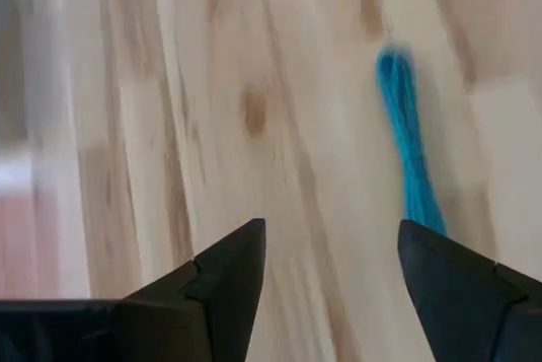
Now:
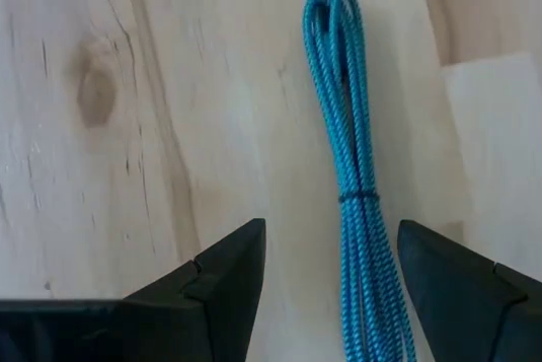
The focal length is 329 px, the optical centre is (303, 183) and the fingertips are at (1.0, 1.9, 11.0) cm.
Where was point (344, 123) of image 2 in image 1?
[404, 123]
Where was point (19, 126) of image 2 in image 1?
[213, 138]
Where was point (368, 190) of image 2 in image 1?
[419, 155]
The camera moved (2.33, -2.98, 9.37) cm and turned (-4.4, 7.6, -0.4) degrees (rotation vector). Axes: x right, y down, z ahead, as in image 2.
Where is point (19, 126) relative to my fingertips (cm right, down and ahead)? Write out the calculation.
Same point in image 1: (213, 138)
Lens distortion: small
Without the rotation = (213, 138) rotated by (4.4, -7.6, 0.4) degrees = (163, 108)
Shift in x = 163 - 19 = 144 px
Pixels from centre = 163 - 303 = -140 px
Depth = (focal length · move right - pixels from centre · move ahead) / shift = (329 · 2.33 - (-140) · 9.37) / 144 = (766.57 - (-1311.8)) / 144 = 2078.37 / 144 = 14.4 cm
Right of the camera ≈ -12.6 cm
Down from the camera ≈ -2.5 cm
From the fingertips = (right, down, depth) - fingertips = (-12.6, -2.5, 14.4) - (1.0, 1.9, 11.0) = (-13.6, -4.4, 3.4) cm
Between the fingers? no
